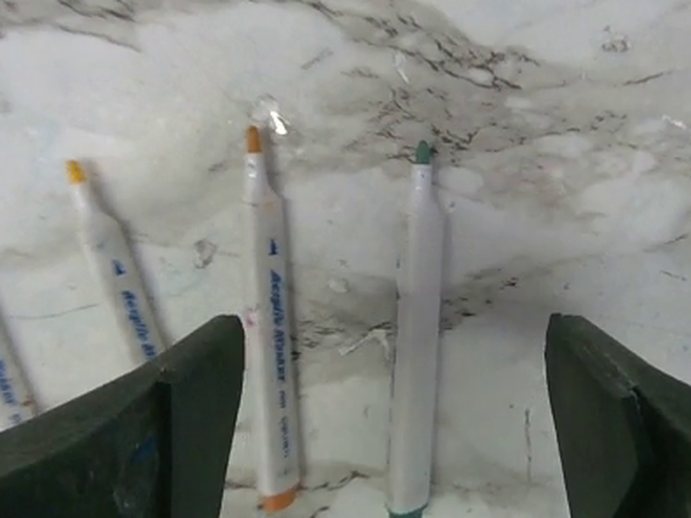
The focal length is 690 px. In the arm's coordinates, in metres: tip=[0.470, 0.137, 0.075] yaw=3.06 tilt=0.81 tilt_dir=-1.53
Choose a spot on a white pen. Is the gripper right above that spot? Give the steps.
White pen: pixel (421, 259)
Spot straight below the gripper: (422, 293)
Offset right in the image ≈ -0.001 m
Offset up in the image ≈ 0.010 m
Image right, in the arm's axes = (cos(yaw), sin(yaw)) = (cos(3.06), sin(3.06)) = (-0.997, 0.082)
Image up, in the arm's axes = (-sin(yaw), cos(yaw)) = (-0.082, -0.997)
Move = offset right × image right + offset up × image up = -0.001 × (-0.997, 0.082) + 0.010 × (-0.082, -0.997) = (0.000, -0.010) m
New position = tip + move = (0.470, 0.137) + (0.000, -0.010) = (0.470, 0.127) m
Length of the move = √(0.000² + (-0.010)²) = 0.010 m
Lined up (within 0.02 m)? 0.010 < 0.02, so yes
